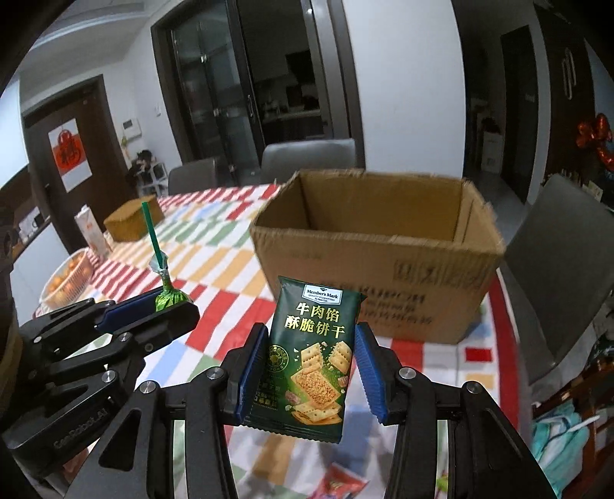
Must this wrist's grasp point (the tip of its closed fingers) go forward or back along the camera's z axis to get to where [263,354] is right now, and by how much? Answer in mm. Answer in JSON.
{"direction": "back", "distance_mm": 27}

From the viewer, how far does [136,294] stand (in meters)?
0.413

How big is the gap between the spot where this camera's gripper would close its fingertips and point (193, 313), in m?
0.068

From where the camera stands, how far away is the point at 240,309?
1.121 ft

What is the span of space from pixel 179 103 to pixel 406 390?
7.572 feet

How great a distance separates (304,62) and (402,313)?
382.4 centimetres

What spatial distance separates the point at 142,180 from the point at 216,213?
1.902m

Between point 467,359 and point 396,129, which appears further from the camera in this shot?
point 396,129

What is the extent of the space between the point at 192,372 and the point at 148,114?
7.808 ft

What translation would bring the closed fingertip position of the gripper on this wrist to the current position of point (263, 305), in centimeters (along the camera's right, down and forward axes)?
(-7.0, 2.5, 21.4)

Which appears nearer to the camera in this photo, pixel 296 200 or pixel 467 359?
pixel 467 359

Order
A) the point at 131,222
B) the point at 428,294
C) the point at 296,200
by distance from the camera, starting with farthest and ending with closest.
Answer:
the point at 131,222 → the point at 296,200 → the point at 428,294

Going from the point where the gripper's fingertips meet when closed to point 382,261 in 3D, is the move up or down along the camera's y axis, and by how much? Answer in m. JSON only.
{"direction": "up", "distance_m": 0.039}

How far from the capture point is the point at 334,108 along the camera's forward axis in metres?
1.291

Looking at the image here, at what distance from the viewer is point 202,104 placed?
1443 mm

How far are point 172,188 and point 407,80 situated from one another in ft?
4.309

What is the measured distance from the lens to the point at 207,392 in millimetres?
64

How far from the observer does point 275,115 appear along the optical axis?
10.419ft

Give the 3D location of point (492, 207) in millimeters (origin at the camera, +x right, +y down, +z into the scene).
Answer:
(1787, -554, 1761)

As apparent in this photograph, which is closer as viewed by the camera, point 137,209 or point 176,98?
point 137,209

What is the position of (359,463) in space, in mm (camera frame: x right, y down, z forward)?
(47, 189, 163)

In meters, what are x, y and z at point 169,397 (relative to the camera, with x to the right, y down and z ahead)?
(-0.050, 0.047, 0.063)

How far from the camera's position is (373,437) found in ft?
0.597

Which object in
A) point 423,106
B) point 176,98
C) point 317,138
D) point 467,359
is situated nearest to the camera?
point 467,359

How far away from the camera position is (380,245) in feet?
0.578

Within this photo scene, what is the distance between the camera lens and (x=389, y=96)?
0.978 meters

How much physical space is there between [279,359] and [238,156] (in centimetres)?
192.1
